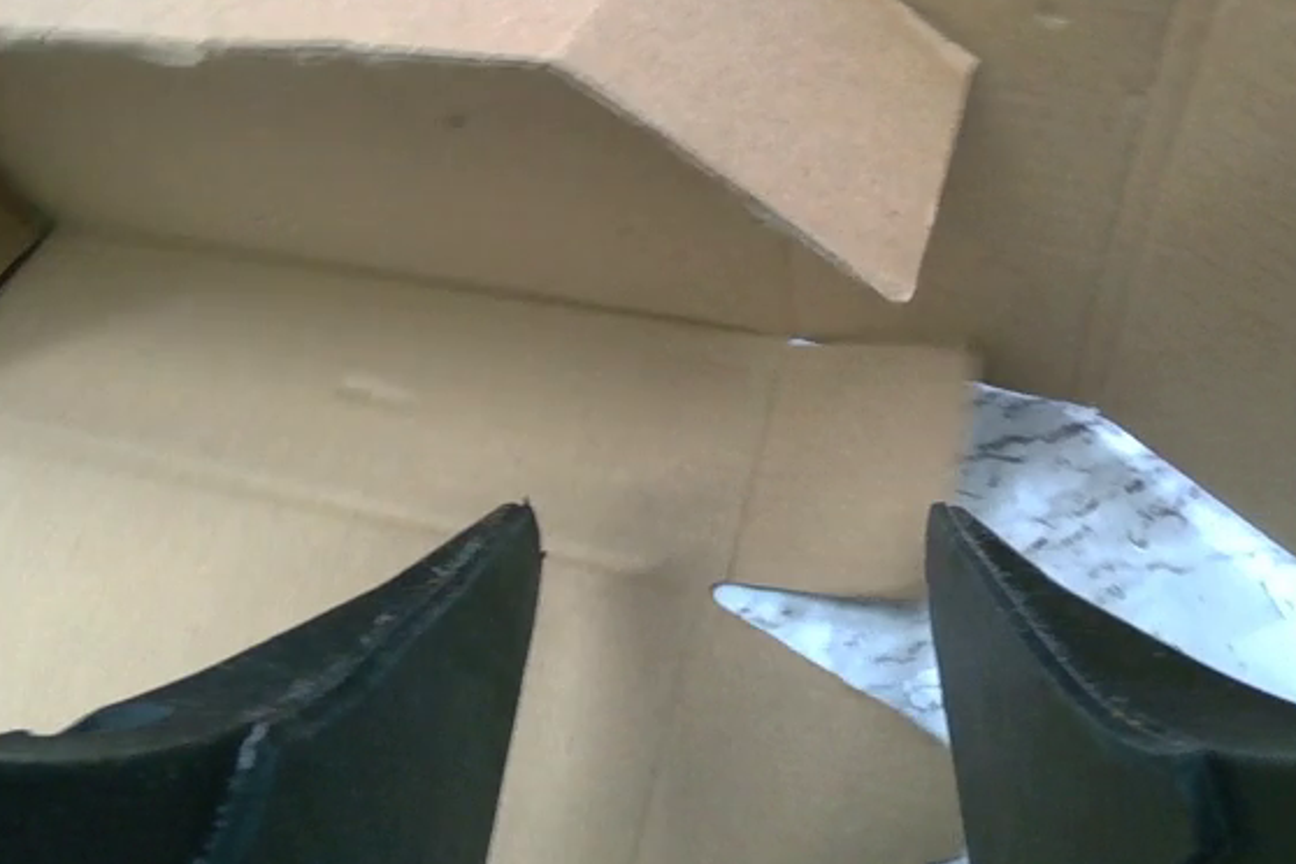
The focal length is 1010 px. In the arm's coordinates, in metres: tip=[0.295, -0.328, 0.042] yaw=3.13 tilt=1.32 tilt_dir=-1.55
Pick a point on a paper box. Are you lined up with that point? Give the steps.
Paper box: at (382, 156)
Going straight down, the gripper lands at: (752, 577)
Gap right in the picture ≈ -0.058 m
Gap up in the picture ≈ 0.062 m
Picture right, in the arm's axes = (cos(yaw), sin(yaw)) = (cos(3.13), sin(3.13)) = (-1.000, 0.012)
Picture up, in the arm's axes = (-sin(yaw), cos(yaw)) = (-0.012, -1.000)
Move = gap right * picture right + gap up * picture up = -0.058 * (-1.000, 0.012) + 0.062 * (-0.012, -1.000) = (0.057, -0.063) m
New position = tip + move = (0.295, -0.328) + (0.057, -0.063) = (0.352, -0.391) m
Length of the move = sqrt(0.057^2 + (-0.063)^2) = 0.085 m
Lined up (within 0.02 m)? 0.085 >= 0.02, so no
